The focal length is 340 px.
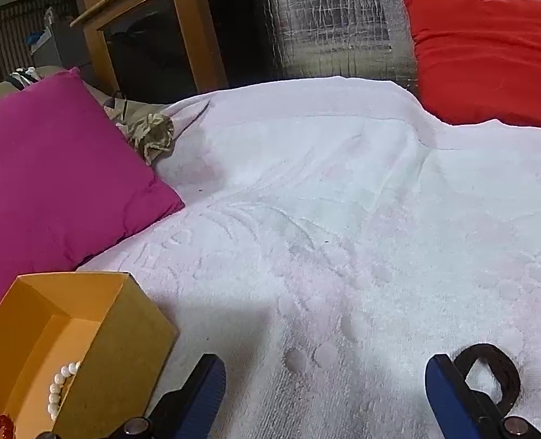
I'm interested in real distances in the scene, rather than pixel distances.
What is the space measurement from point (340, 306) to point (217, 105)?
460 mm

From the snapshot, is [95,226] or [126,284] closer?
[126,284]

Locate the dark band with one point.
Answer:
(498,370)

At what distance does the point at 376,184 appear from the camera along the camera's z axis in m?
0.34

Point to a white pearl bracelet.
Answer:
(60, 388)

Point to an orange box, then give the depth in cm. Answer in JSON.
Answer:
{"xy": [45, 328], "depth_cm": 28.8}

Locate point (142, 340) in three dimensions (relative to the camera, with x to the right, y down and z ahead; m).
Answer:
(-0.084, 0.073, 0.193)

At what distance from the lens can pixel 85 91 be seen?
48.6 cm

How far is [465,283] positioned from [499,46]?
0.65 m

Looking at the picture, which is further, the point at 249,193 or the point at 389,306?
the point at 249,193

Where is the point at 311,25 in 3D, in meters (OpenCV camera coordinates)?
(0.090, -0.543, 0.816)

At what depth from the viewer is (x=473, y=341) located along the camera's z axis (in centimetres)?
16.2

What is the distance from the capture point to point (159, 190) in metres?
0.45

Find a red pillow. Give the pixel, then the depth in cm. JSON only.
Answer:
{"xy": [494, 58], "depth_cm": 52.8}

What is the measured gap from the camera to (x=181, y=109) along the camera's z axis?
1.970 feet

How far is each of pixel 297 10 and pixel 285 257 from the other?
81.3 cm

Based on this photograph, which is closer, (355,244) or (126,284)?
(126,284)

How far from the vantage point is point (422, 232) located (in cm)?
25.8

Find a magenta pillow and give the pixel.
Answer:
(34, 191)

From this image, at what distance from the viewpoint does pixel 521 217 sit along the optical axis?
241 millimetres

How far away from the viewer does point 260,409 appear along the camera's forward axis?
168 millimetres

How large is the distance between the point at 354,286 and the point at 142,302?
14.4cm
